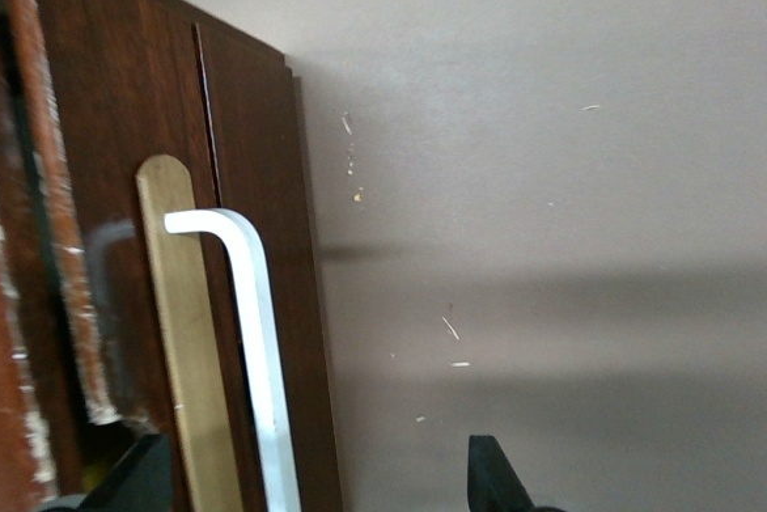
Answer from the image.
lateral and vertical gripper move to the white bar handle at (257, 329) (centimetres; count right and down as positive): [-2.2, -3.6]
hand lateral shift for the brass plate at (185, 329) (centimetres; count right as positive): -5.0
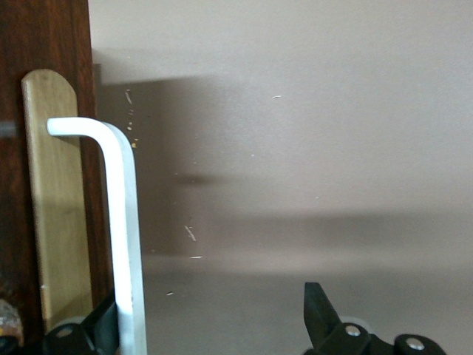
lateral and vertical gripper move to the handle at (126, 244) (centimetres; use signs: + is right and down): [-3.6, -4.0]
